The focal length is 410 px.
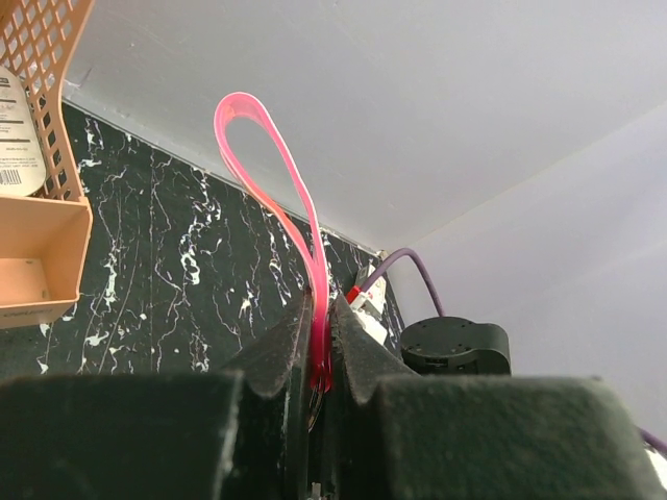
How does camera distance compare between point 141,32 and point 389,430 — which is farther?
point 141,32

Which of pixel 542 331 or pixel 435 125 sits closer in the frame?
pixel 435 125

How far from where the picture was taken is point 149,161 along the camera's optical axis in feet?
1.743

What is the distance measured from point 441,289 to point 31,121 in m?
0.794

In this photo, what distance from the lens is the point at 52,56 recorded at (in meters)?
0.351

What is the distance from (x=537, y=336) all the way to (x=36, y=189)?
80.3cm

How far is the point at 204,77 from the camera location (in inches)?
20.78

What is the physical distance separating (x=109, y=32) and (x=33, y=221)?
26.7 centimetres

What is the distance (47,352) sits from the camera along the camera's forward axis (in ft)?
1.072

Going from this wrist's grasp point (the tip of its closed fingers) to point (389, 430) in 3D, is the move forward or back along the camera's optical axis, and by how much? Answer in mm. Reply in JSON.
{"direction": "back", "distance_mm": 118}

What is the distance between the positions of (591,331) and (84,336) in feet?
2.548

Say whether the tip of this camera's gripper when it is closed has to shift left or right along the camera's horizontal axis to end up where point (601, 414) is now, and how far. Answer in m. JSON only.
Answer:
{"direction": "right", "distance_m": 0.024}

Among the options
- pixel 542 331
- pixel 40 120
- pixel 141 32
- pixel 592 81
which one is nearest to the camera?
pixel 40 120

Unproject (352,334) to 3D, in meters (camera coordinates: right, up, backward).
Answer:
(0.007, -0.021, -0.103)

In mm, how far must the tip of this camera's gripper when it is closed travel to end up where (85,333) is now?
301

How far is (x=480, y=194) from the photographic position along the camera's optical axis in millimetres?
898

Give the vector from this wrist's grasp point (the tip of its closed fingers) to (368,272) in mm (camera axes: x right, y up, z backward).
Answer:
(85, -20, -659)

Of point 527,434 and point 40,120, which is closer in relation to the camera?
point 527,434

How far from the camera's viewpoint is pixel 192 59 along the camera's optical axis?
504 mm

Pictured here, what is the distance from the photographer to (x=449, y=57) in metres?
0.594

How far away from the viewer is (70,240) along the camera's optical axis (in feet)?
1.080

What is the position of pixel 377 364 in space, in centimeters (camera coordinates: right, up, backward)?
(1.1, -2.3, -8.4)

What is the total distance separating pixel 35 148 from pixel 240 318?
0.280 metres

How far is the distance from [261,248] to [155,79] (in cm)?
26.8

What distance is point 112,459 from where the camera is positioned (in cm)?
3.0

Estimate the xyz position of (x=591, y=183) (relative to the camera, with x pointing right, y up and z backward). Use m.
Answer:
(0.520, 0.135, -0.792)

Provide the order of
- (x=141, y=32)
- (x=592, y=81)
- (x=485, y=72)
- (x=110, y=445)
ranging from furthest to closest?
(x=592, y=81), (x=485, y=72), (x=141, y=32), (x=110, y=445)
